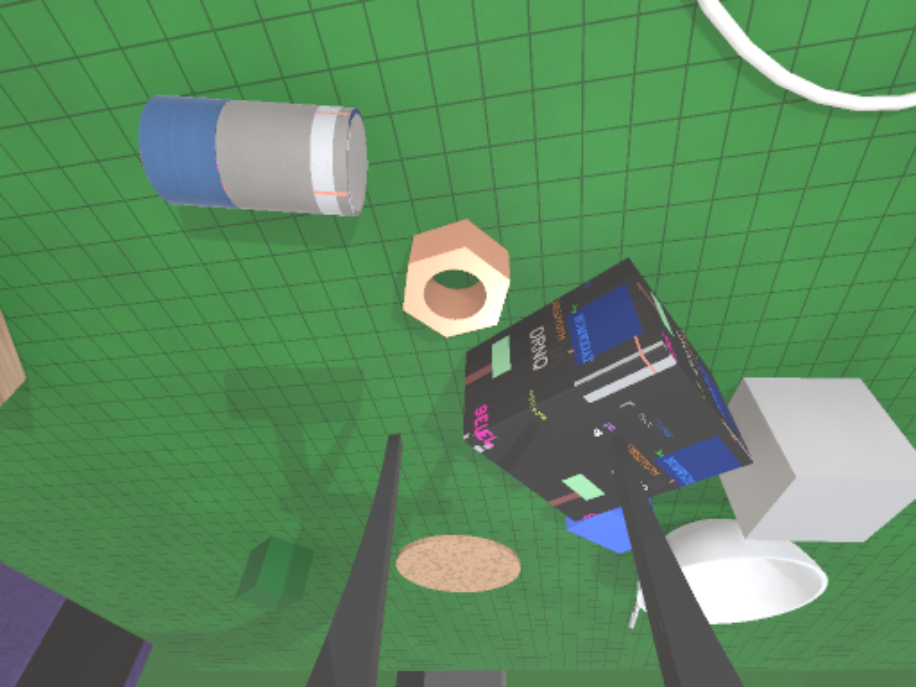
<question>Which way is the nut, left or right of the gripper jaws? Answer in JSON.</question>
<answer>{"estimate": "left"}</answer>
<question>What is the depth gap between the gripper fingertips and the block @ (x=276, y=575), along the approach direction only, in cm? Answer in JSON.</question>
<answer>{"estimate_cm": 6.6}</answer>
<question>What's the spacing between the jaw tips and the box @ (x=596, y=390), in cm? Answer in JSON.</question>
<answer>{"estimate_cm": 5.3}</answer>
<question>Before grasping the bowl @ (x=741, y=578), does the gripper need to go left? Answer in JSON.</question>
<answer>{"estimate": false}</answer>
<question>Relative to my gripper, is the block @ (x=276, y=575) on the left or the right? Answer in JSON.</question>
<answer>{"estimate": "left"}</answer>
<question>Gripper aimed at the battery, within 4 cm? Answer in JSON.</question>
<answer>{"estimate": false}</answer>
